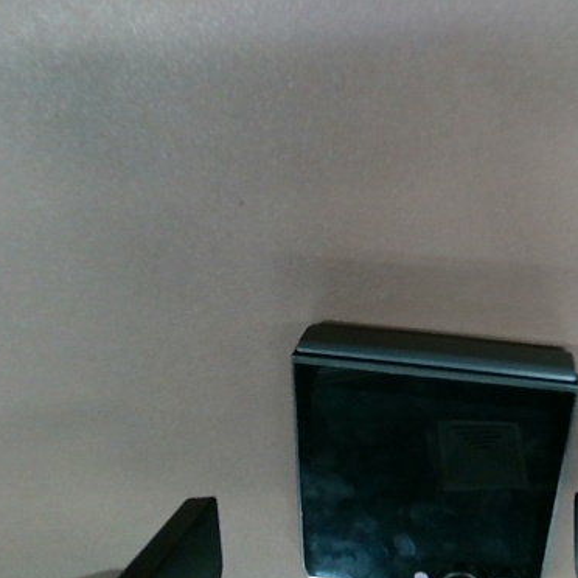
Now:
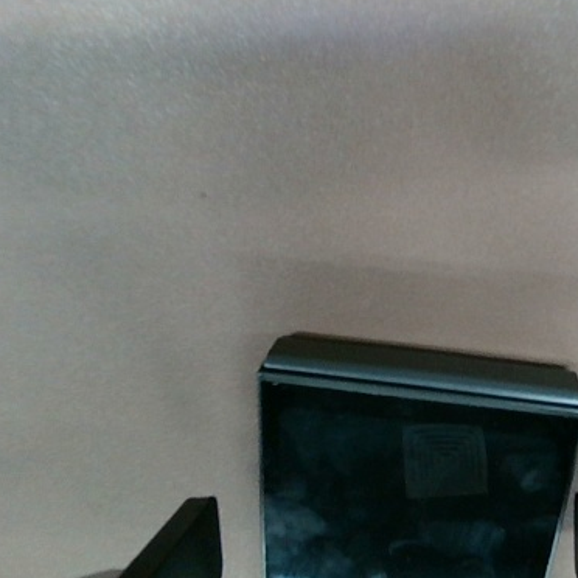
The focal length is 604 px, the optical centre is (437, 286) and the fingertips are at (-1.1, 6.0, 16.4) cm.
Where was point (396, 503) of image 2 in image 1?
[415, 469]
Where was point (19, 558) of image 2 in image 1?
[90, 521]
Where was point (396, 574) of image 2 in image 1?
[417, 533]
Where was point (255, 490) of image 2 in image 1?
[292, 460]
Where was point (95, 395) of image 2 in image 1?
[153, 378]
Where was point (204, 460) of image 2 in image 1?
[247, 435]
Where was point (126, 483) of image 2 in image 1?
[180, 456]
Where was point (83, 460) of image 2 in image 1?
[143, 435]
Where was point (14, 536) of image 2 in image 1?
[86, 502]
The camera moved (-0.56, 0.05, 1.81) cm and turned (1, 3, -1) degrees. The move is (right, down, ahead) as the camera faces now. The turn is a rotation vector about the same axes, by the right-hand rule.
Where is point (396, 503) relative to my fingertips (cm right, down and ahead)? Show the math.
Match in image 1: (415, 469)
Lens distortion: small
With the camera's turn undone = (415, 469) rotated by (-1, -3, 1) degrees = (380, 481)
Disparity in y = 481 - 503 = -22 px
Pixels from centre = 481 - 286 = 195 px
Depth = (focal length * move down - pixels from centre * move ahead) / disparity = (604 * 0.05 - 195 * 1.81) / (-22) = (30.2 - 352.95) / (-22) = -322.75 / (-22) = 14.7 cm
Right of the camera = (x - centre x) * depth / focal length = (396 - 437) * 14.7 / 604 = -1.0 cm
Down from the camera = (y - centre y) * depth / focal length = (503 - 286) * 14.7 / 604 = 5.3 cm
Offset = (right, down, depth) - fingertips = (-1.0, 5.3, 14.7) - (-1.1, 6.0, 16.4) = (0.1, -0.7, -1.7) cm
Is that point where the fingertips would close? yes
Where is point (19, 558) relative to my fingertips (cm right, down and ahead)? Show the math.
Match in image 1: (90, 521)
Lens distortion: small
With the camera's turn undone = (90, 521) rotated by (-1, -3, 1) degrees = (40, 535)
Disparity in y = 535 - 558 = -23 px
Pixels from centre = 535 - 286 = 249 px
Depth = (focal length * move down - pixels from centre * move ahead) / disparity = (604 * 0.05 - 249 * 1.81) / (-23) = (30.2 - 450.69) / (-23) = -420.49 / (-23) = 18.3 cm
Right of the camera: about -12.8 cm
Down from the camera: about 8.4 cm
Offset = (right, down, depth) - fingertips = (-12.8, 8.4, 18.3) - (-1.1, 6.0, 16.4) = (-11.7, 2.4, 1.9) cm
Is that point where the fingertips would close? no
